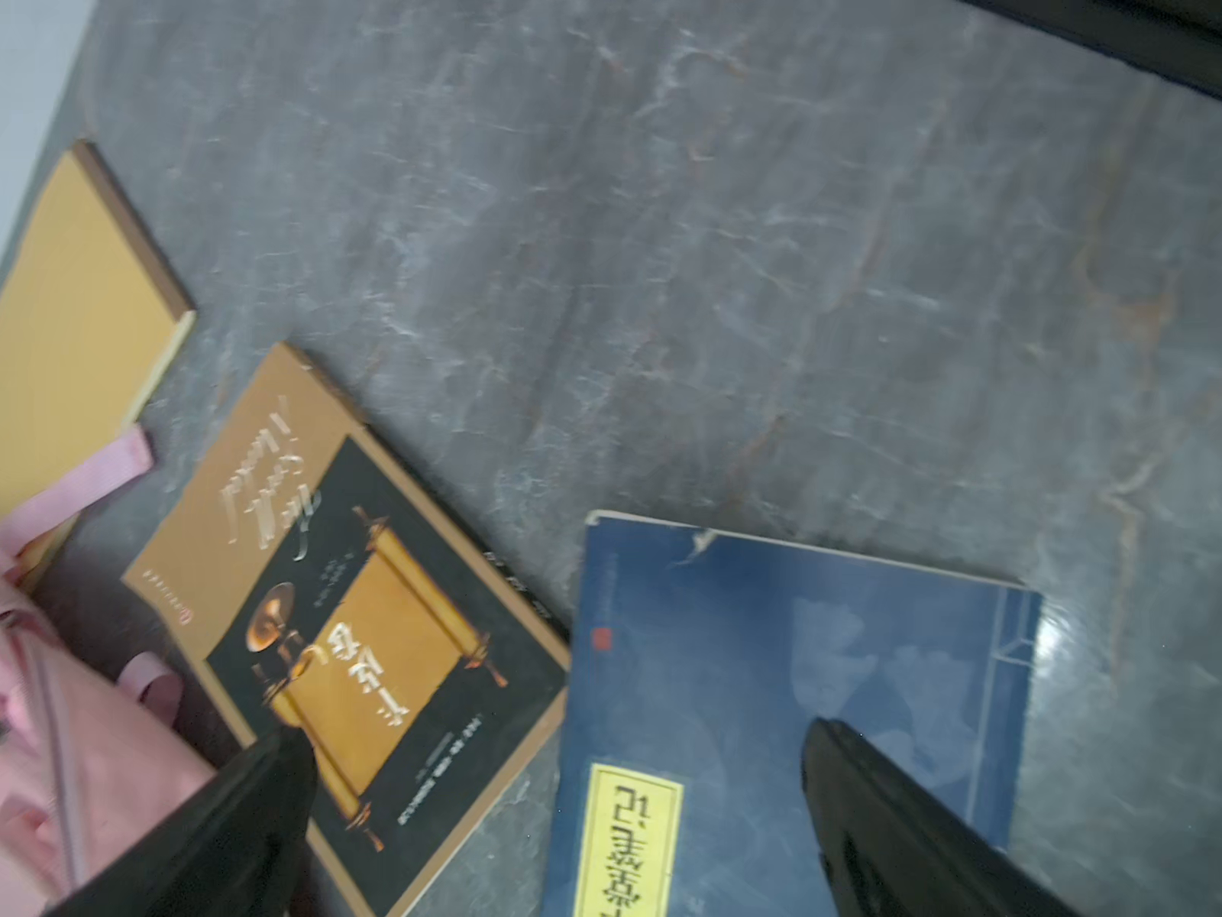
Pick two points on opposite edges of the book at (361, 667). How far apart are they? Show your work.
Actual size: about 21.0 cm
Edges: (190, 482), (489, 807)
Size in the image = sqrt((489 - 190)^2 + (807 - 482)^2) = 442 px
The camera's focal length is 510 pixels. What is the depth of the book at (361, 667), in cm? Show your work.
Distance = focal length * actual size / size in the image = 510 * 21.0 / 442 = 24.2 cm
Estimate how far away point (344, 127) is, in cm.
25.8
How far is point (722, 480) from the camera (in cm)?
18.2
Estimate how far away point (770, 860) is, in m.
0.162
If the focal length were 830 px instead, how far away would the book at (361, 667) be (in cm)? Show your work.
Distance = focal length * actual size / size in the image = 830 * 21.0 / 442 = 39.4 cm
